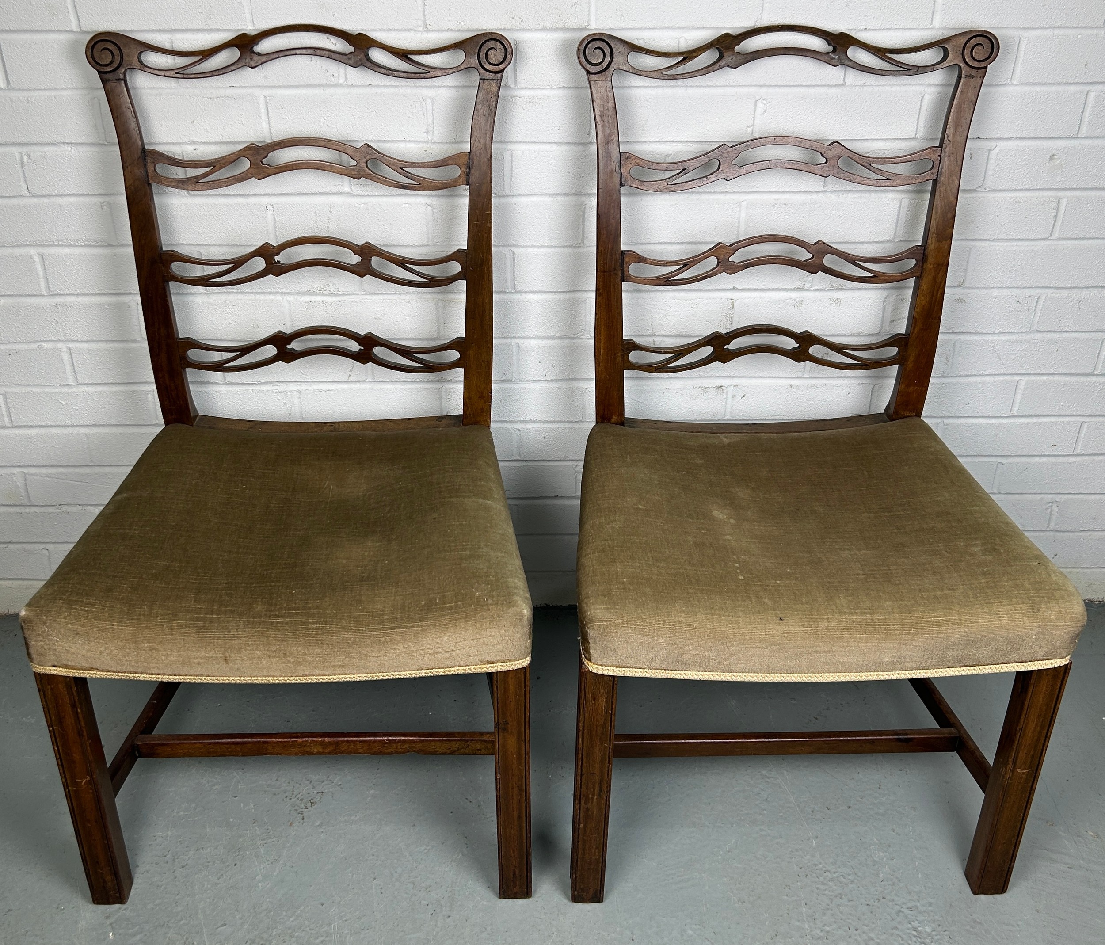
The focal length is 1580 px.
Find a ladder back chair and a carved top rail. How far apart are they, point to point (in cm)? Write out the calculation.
Ladder back chair: at (294, 495), depth ≈ 186.2 cm
Carved top rail: at (265, 50), depth ≈ 192.4 cm
Difference across the image ≈ 54.4 cm
Depth difference = 192.4 - 186.2 = 6.2 cm
Straight-line distance = √(difference across the image² + depth difference²) = √(54.4² + 6.2²) = 54.8 cm
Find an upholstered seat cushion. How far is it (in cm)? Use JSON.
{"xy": [292, 562], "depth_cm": 173.7}
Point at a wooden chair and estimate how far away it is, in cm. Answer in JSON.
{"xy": [803, 491], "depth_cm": 187.2}
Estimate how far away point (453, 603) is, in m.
1.663
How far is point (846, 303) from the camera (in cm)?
209.2
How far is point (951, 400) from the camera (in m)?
2.197
